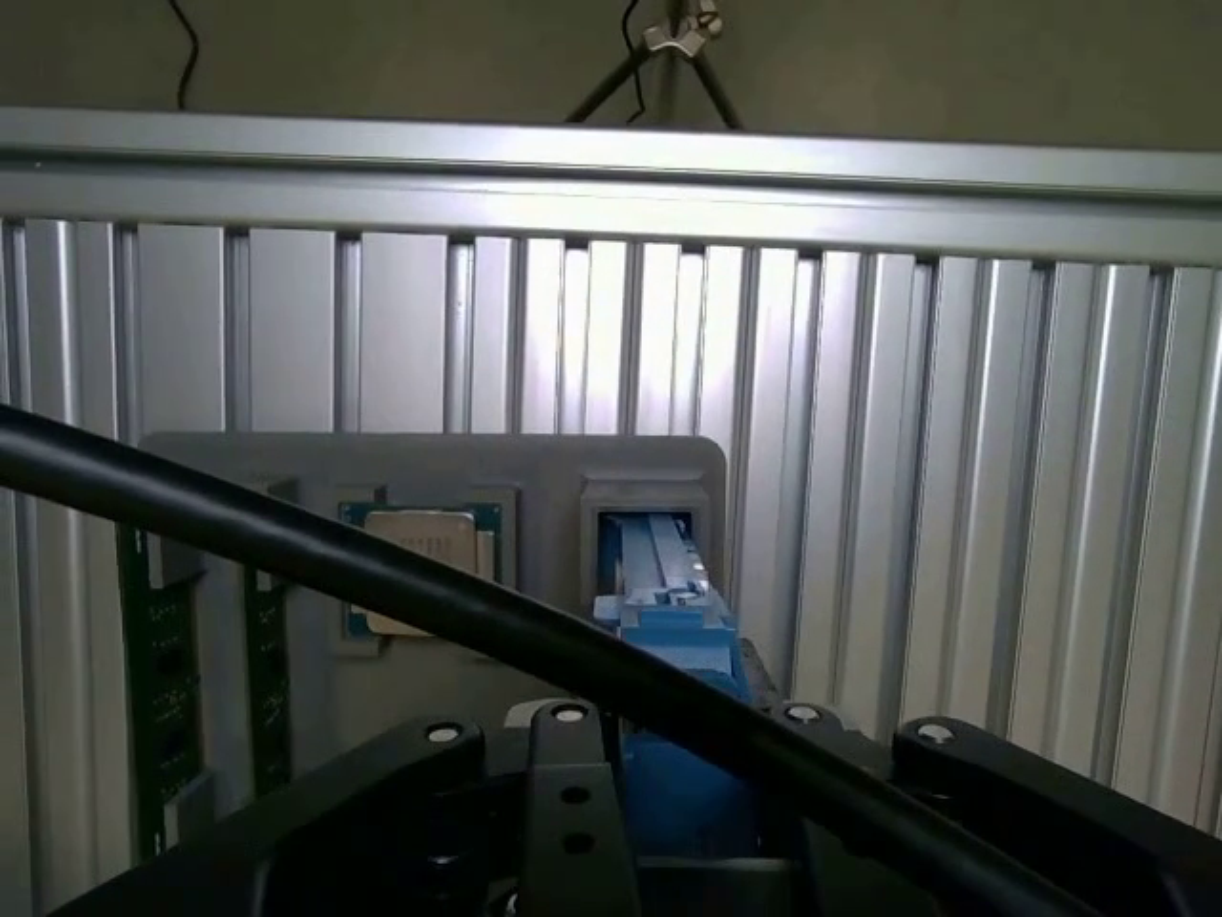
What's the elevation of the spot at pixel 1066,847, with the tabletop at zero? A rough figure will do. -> 181 millimetres.
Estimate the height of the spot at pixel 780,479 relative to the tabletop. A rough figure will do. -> 0 millimetres.
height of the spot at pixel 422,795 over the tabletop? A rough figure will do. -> 173 millimetres.
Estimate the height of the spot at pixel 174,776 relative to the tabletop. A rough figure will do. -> 18 millimetres.
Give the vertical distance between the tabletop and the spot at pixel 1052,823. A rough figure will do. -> 179 millimetres.
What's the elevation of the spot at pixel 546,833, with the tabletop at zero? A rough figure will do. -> 189 millimetres.
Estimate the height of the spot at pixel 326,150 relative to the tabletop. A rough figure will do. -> 0 millimetres.
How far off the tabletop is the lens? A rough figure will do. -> 263 millimetres.
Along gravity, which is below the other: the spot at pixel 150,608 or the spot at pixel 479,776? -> The spot at pixel 150,608.
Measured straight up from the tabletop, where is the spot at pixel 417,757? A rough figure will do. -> 171 millimetres.
